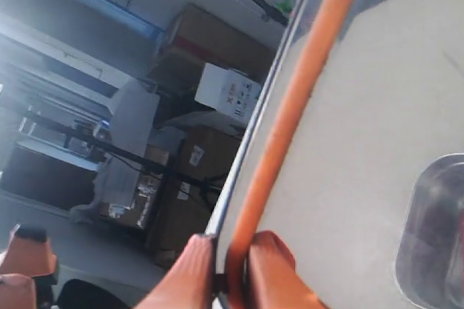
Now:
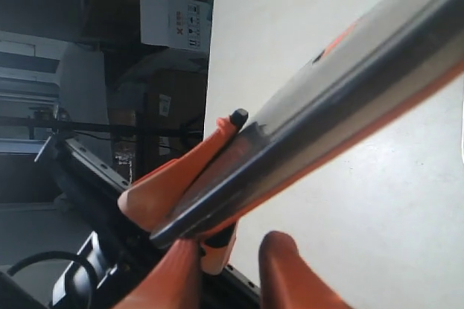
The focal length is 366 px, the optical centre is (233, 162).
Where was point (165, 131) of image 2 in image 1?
[189, 179]
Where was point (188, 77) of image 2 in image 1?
[224, 138]
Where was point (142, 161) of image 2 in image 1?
[160, 199]
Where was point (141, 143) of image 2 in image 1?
[164, 182]
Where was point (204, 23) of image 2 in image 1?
[252, 99]
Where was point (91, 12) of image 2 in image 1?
[162, 62]
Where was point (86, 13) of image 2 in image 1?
[158, 61]
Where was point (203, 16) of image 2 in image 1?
[253, 94]
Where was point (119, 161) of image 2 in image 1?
[140, 193]
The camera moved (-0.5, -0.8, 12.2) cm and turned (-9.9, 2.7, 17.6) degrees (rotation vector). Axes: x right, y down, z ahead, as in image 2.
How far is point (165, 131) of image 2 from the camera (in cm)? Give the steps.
In image 1: (189, 179)
Lens distortion: small
Without the rotation = (189, 179) rotated by (9.9, -2.7, -17.6) degrees = (169, 132)
Parallax in x = 169 − 165 = 4 px, too small to triangulate
Depth by eye ≈ 168.7 cm
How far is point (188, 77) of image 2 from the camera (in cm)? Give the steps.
In image 1: (224, 138)
Lens distortion: small
Without the rotation = (224, 138) rotated by (9.9, -2.7, -17.6) degrees = (190, 81)
Parallax in y = 81 − 77 = 4 px, too small to triangulate
Depth by eye ≈ 195.0 cm
